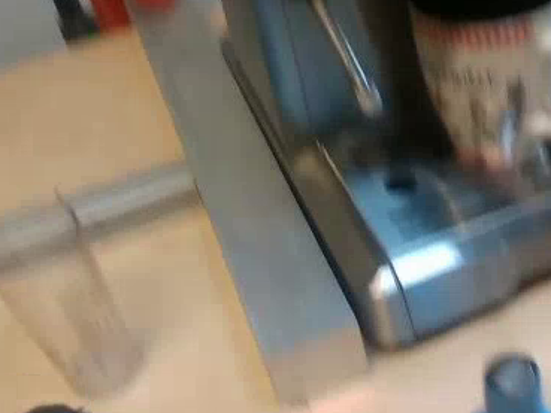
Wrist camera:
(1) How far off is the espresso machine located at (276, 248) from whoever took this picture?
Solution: roughly 49.9 centimetres
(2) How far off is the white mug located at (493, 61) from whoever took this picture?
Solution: roughly 43.7 centimetres
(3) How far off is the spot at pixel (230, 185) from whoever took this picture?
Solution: roughly 54.9 centimetres
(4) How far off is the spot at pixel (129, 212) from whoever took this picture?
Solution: roughly 59.8 centimetres
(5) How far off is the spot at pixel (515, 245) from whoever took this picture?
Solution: roughly 46.3 centimetres
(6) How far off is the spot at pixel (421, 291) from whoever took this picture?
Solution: roughly 46.0 centimetres
